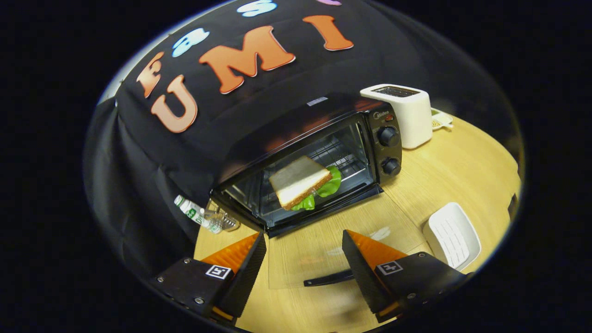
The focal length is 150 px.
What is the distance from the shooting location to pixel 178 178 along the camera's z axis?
2.407 ft

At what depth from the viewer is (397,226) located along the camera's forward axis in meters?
0.212

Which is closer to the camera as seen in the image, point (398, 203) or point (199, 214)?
point (398, 203)

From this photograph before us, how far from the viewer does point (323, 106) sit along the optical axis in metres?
0.267

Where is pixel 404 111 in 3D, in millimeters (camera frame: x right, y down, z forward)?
(231, -156, 249)

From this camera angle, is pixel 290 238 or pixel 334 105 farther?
pixel 290 238

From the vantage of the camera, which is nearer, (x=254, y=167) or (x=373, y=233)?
(x=254, y=167)

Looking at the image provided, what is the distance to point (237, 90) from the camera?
48.9 cm

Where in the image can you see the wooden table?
(453, 175)

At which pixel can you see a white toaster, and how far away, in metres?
[409,115], 0.250 metres

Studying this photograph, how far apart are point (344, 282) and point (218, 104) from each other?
0.764 metres

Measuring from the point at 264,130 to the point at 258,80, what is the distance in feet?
1.200

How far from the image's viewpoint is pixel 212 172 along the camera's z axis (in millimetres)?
752

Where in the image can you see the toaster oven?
(314,162)

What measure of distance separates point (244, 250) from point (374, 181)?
0.260 meters

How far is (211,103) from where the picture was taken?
0.503 metres

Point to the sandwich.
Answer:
[303,182]

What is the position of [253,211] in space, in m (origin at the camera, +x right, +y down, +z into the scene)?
(-0.088, 0.084, 0.266)

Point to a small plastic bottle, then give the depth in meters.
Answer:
[196, 214], 0.342 meters

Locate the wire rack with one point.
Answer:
(337, 155)

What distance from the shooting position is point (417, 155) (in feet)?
1.004

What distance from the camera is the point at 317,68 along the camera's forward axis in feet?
1.531

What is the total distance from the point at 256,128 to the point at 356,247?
0.631 m
